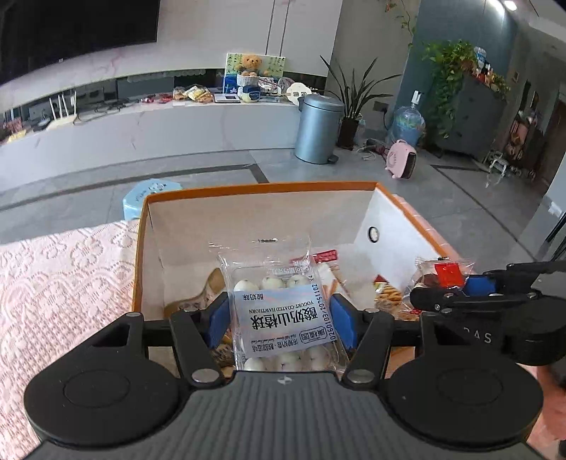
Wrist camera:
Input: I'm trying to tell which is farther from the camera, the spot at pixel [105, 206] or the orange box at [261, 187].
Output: The spot at pixel [105, 206].
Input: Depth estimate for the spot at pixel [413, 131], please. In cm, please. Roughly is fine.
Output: 194 cm.
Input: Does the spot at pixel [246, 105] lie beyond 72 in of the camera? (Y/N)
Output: N.
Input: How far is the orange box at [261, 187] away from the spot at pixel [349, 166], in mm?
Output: 1461 mm.
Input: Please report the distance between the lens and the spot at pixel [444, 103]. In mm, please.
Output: 1945 mm.
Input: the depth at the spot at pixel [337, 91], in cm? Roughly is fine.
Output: 176 cm.
